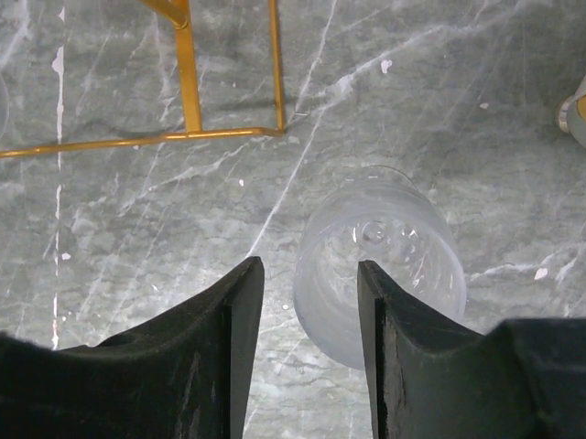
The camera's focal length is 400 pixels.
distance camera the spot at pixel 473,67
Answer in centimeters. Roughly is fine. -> approx. 27 cm
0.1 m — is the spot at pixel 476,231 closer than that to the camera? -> nope
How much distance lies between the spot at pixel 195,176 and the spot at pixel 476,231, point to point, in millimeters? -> approx. 224 mm
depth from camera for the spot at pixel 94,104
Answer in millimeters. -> approx. 335 mm
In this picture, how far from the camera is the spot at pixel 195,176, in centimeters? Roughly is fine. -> approx. 33 cm
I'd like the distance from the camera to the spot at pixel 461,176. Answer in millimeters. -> approx. 284 mm
